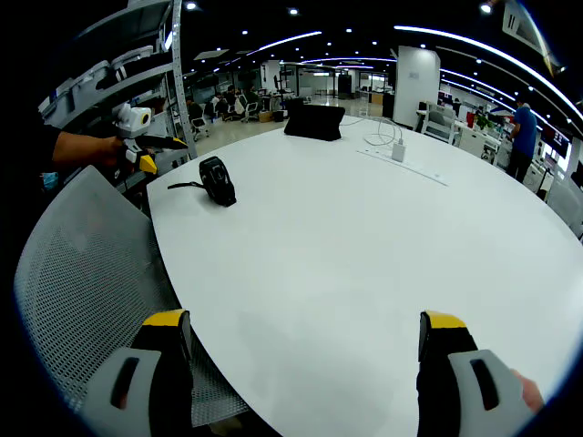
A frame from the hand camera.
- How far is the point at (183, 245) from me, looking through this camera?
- 28.7 centimeters
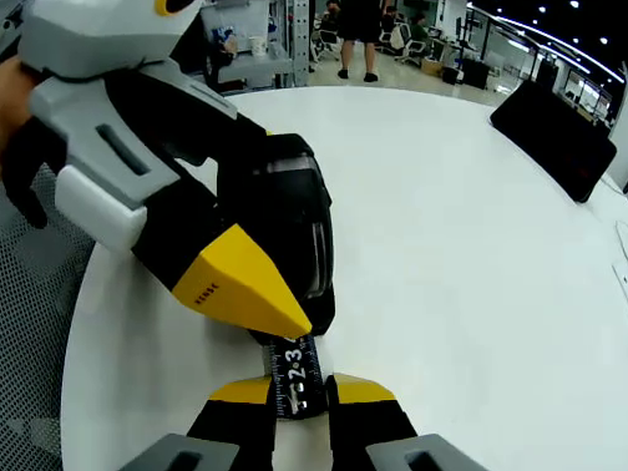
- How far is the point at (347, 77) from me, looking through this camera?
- 285.3 centimeters
